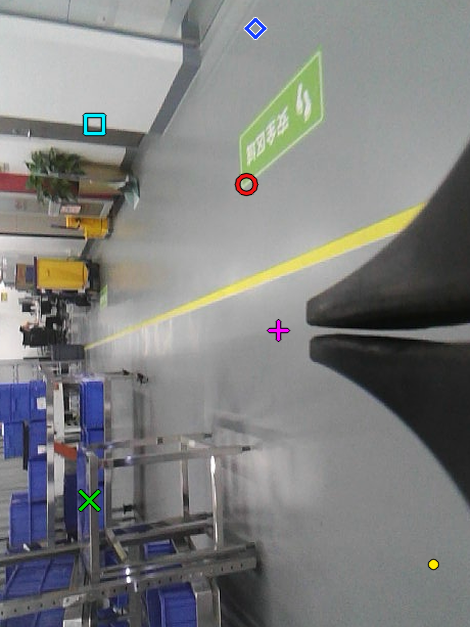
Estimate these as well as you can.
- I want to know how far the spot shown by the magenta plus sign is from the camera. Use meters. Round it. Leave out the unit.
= 2.2
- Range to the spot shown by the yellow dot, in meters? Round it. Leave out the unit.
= 1.4
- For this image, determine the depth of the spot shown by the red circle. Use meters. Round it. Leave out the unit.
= 2.5
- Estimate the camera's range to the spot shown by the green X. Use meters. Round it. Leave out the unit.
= 2.2
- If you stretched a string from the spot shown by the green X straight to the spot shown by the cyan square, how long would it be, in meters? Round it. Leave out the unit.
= 2.8
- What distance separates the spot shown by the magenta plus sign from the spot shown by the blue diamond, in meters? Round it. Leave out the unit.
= 1.4
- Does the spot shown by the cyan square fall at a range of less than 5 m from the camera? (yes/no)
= yes
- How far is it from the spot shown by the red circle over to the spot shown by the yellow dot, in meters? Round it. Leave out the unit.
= 1.8
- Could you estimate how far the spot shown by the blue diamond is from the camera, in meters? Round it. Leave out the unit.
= 2.5
